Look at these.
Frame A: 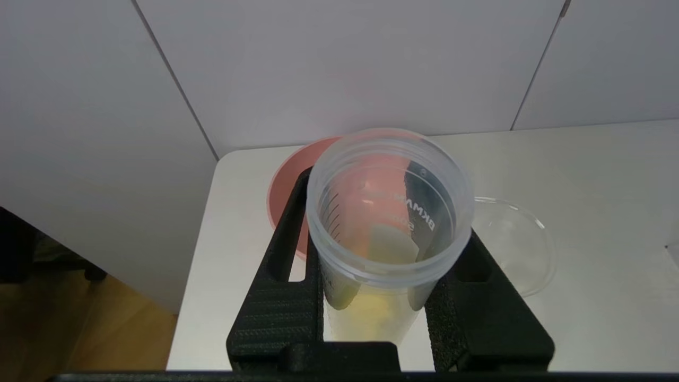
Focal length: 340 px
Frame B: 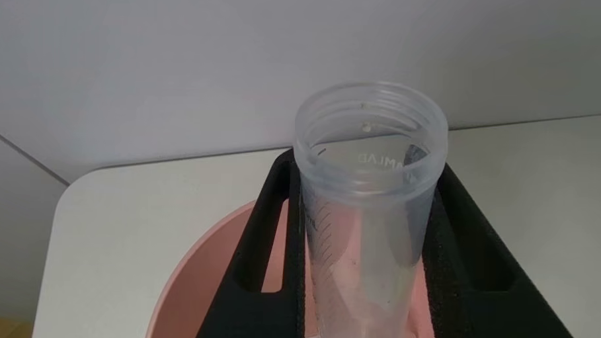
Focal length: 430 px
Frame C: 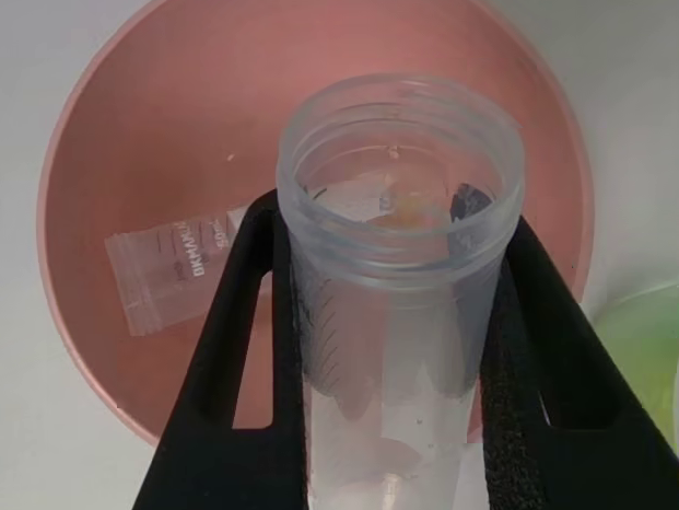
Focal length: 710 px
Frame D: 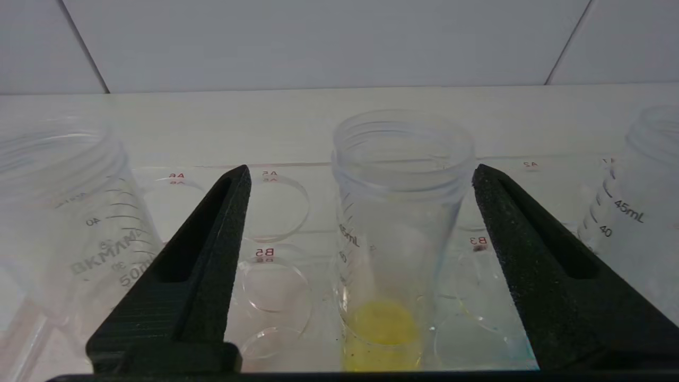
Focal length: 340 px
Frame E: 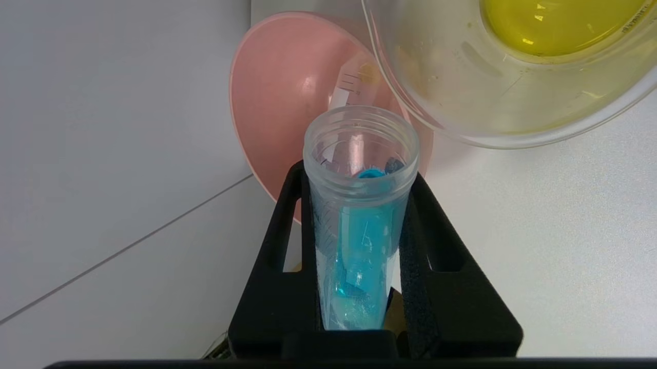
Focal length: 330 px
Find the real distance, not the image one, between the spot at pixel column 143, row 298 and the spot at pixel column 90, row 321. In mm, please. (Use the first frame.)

Around 174 millimetres.

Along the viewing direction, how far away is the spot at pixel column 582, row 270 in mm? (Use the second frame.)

Looks like 247 millimetres.

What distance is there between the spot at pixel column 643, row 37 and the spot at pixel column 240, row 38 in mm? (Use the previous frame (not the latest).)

It's about 481 millimetres.

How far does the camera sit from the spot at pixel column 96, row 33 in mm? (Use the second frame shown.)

That's 192 millimetres.

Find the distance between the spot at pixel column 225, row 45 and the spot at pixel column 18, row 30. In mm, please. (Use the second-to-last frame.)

About 218 millimetres, straight-line.

